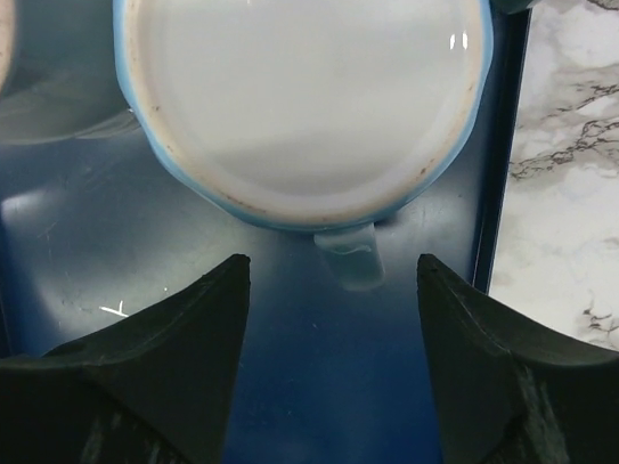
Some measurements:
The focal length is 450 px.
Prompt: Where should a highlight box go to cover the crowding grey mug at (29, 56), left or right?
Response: left

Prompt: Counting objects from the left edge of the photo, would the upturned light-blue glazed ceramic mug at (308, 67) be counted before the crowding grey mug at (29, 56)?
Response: no

